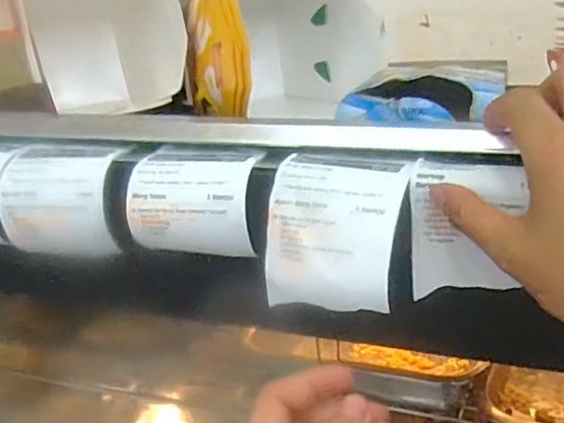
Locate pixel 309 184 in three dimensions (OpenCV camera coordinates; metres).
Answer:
(0.016, -0.016, 0.354)

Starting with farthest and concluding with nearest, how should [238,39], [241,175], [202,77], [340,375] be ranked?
[202,77], [238,39], [241,175], [340,375]

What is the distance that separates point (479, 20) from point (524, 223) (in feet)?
1.868

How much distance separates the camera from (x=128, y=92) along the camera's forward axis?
615 mm

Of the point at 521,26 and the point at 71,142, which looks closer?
the point at 71,142

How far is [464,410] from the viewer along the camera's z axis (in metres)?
0.471

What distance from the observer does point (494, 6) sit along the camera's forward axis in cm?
75.3

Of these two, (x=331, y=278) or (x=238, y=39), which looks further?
(x=238, y=39)

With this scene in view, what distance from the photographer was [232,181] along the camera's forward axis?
374 mm

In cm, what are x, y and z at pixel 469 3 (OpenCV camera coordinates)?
(23.8, -26.4, 76.3)

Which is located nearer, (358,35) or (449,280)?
(449,280)

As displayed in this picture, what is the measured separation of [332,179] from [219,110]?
166 mm

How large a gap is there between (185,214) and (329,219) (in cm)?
9.4

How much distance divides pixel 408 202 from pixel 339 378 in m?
0.102

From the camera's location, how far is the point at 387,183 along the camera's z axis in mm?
337

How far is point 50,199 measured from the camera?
0.421 m

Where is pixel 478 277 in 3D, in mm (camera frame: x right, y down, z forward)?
(109, 37, 333)

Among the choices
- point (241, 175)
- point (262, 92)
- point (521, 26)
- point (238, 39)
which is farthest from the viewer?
point (521, 26)

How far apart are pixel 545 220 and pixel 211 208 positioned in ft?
0.640

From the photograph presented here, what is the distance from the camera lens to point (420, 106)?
1.236ft

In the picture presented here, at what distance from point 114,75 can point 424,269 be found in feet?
1.311

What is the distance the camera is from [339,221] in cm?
33.7

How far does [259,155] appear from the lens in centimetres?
39.2
